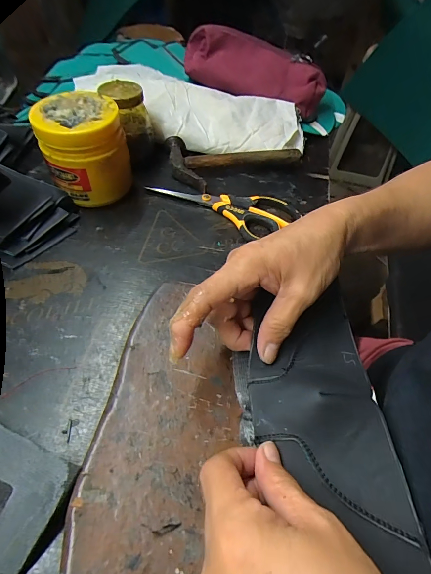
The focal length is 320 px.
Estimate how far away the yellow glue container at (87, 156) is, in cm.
38.2
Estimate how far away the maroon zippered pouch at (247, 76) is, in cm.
52.2
